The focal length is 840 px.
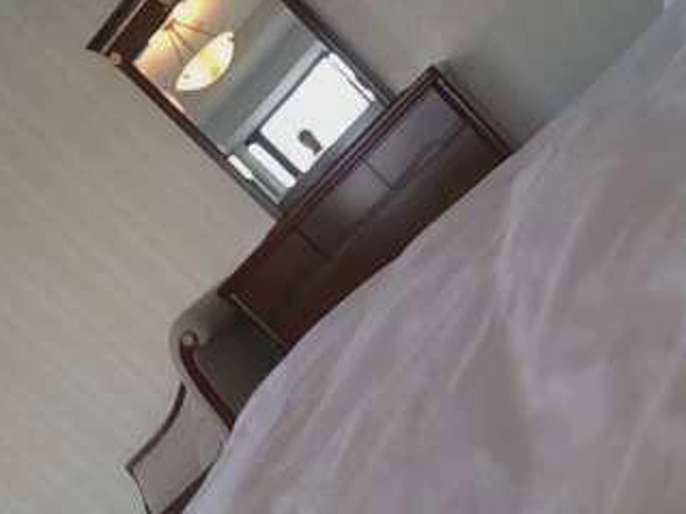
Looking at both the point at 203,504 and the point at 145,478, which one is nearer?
the point at 203,504

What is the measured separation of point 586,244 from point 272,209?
10.085 ft

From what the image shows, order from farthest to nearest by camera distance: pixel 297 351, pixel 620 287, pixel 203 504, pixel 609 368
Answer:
pixel 297 351
pixel 203 504
pixel 620 287
pixel 609 368

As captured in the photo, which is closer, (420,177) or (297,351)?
(297,351)

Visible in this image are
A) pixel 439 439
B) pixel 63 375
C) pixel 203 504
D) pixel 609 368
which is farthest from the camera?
pixel 63 375

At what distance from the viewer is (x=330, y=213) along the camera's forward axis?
10.302ft

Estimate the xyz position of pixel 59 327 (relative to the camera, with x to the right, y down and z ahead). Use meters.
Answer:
(-1.262, 0.333, 3.996)

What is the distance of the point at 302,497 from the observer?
0.655 meters

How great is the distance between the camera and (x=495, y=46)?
3.338 metres

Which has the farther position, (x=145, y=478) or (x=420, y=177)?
(x=145, y=478)

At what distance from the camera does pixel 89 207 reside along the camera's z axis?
12.551ft

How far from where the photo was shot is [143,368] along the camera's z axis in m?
3.971

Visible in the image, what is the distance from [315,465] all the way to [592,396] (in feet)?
1.224

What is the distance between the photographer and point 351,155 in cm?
307.7

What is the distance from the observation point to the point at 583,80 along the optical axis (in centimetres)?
329.3

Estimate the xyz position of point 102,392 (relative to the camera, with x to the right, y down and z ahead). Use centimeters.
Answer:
(-110.0, 63.6, 403.9)

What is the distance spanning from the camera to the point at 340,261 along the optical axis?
10.417 ft

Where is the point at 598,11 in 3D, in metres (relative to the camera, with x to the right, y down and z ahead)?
(0.976, -0.931, 3.231)

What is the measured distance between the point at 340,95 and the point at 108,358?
5.274 ft

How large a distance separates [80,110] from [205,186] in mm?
576

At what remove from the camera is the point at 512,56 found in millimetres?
3336

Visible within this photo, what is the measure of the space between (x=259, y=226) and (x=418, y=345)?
9.799ft

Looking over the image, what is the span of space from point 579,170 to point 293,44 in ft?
9.402
